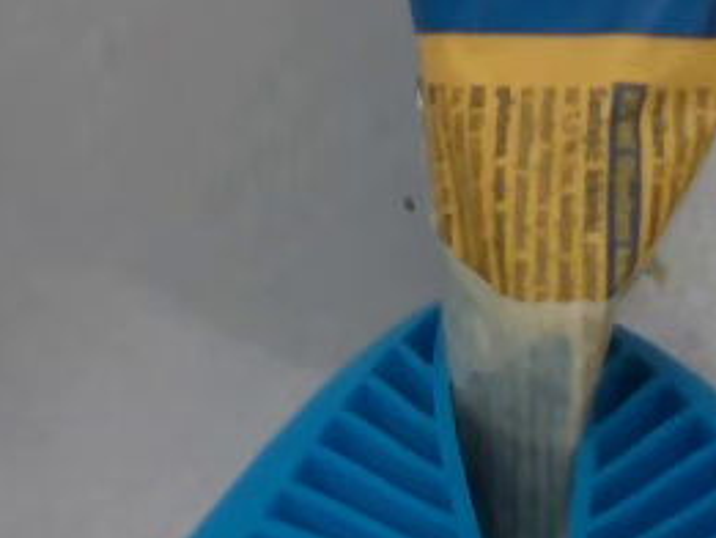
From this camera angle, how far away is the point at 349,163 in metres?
0.204

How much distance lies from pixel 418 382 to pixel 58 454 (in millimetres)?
80

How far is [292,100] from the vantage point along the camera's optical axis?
7.93 inches

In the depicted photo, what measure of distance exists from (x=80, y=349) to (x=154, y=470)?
19 millimetres

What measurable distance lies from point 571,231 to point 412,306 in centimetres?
7.1

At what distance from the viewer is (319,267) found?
8.21 inches

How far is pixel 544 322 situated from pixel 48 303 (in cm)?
8.7

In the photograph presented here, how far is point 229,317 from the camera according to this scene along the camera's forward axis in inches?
8.34

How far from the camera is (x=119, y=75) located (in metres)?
0.202

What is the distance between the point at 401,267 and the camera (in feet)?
0.682

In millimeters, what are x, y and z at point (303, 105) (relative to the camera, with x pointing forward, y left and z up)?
(201, 6, 20)

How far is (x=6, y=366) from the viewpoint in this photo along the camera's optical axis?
216 mm

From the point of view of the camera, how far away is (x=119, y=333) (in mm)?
214

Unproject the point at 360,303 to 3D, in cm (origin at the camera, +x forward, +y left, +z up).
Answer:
(21.0, 0.0, -0.4)

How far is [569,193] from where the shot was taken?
0.138 m

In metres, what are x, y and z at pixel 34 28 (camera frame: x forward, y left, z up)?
(0.200, 0.038, 0.028)

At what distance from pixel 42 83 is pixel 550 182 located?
85mm
